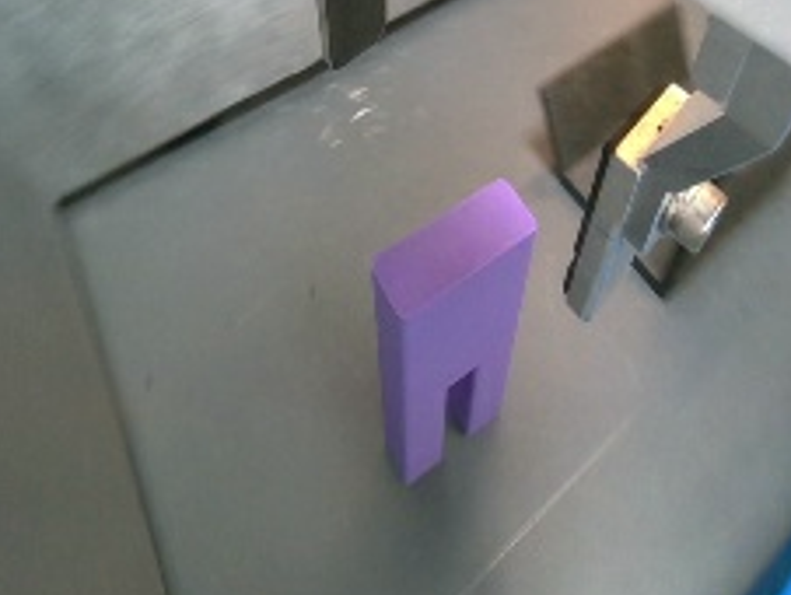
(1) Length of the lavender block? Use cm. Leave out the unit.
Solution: 10.3
